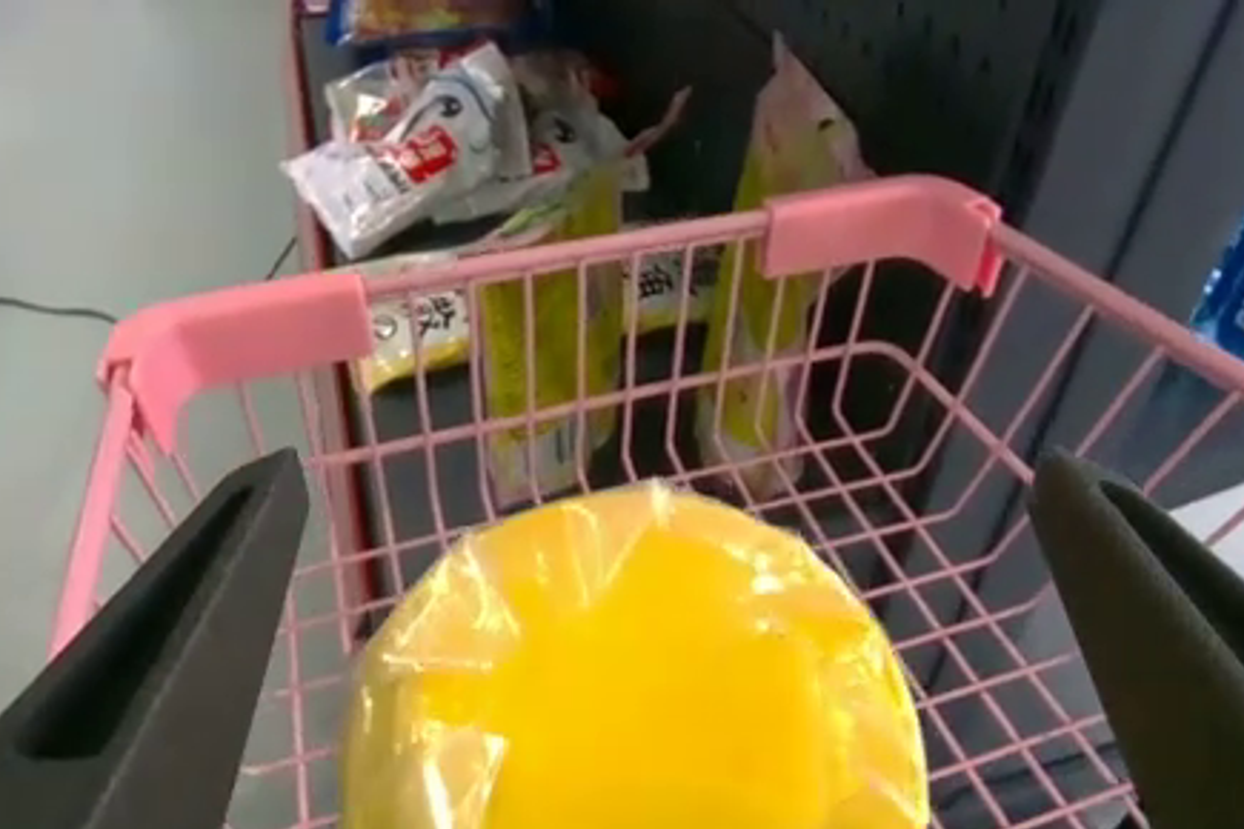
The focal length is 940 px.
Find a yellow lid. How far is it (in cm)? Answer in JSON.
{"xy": [636, 767], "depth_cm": 10.1}
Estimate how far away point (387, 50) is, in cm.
90.5
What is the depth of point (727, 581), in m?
0.115
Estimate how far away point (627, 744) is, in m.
0.103
